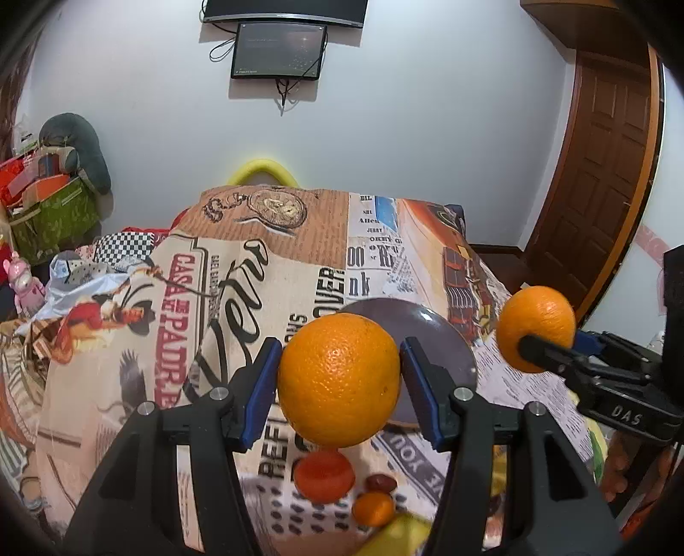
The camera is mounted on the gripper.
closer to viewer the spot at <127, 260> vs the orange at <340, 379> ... the orange at <340, 379>
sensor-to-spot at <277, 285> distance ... 381 millimeters
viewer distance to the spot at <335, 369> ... 91 millimeters
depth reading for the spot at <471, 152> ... 1363 millimeters
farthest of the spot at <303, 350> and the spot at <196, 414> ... the spot at <303, 350>
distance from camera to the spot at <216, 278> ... 351 millimeters
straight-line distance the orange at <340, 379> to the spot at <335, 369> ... 4 millimeters
